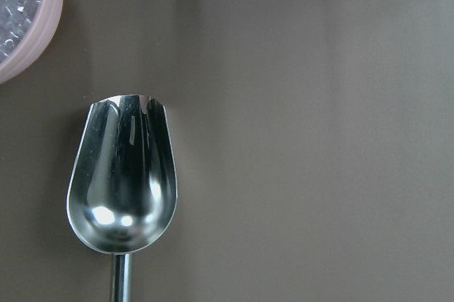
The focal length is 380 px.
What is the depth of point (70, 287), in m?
0.38
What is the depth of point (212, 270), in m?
0.38
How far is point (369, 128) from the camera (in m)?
0.39
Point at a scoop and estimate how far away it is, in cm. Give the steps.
Position in the image: (122, 190)
Edges: (67, 196), (171, 219)
Apparent span = sqrt((171 - 67)^2 + (219 - 196)^2) = 107 px
Actual span: about 9.4 cm
Distance from the camera = focal length * actual span / apparent span = 380 * 9.4 / 107 = 33.4 cm
